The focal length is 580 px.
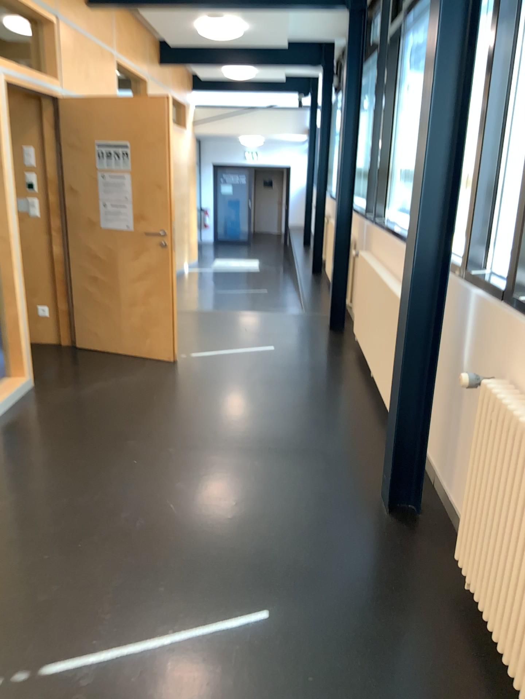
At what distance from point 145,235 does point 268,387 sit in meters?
1.55

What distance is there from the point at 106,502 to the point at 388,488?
1335 millimetres

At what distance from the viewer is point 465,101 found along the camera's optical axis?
7.75ft

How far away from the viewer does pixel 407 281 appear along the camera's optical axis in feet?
8.16

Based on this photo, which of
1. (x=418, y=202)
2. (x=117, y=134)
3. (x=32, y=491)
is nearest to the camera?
(x=418, y=202)

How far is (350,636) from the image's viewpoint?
6.61ft

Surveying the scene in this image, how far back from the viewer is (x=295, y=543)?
2.51 m

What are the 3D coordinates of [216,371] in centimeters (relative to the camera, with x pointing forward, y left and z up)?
(455, 35, -23)

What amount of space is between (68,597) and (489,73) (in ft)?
8.87

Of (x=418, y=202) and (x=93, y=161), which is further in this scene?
(x=93, y=161)

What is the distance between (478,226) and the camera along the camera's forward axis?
106 inches

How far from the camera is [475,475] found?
208cm

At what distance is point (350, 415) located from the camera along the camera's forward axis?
3.83 metres

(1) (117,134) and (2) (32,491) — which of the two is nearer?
(2) (32,491)

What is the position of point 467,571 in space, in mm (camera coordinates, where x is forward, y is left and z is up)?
(2078, -733, -815)

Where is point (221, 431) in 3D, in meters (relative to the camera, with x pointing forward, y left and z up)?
(3.54, 0.24, -0.54)

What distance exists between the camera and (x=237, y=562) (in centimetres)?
238

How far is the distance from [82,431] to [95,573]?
4.36ft

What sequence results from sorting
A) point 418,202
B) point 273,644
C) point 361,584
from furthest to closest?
point 418,202 > point 361,584 > point 273,644

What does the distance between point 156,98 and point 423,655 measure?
3.93m

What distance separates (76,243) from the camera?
189 inches

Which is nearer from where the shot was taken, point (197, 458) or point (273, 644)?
point (273, 644)

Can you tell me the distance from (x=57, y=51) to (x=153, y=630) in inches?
159
